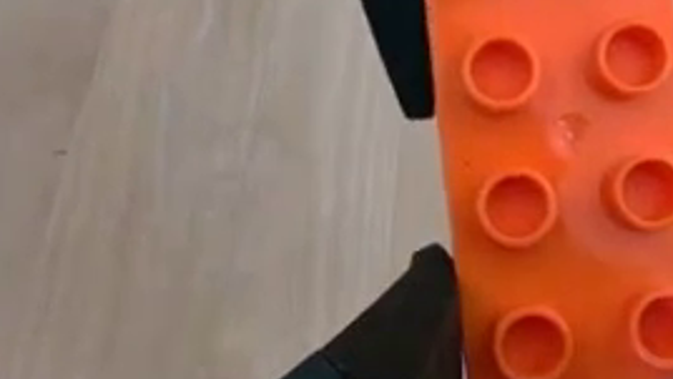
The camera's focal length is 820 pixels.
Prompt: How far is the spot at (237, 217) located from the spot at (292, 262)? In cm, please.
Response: 2.0cm

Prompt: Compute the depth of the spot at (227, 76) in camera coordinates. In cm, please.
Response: 25.9cm

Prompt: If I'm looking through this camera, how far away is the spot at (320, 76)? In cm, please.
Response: 26.9cm

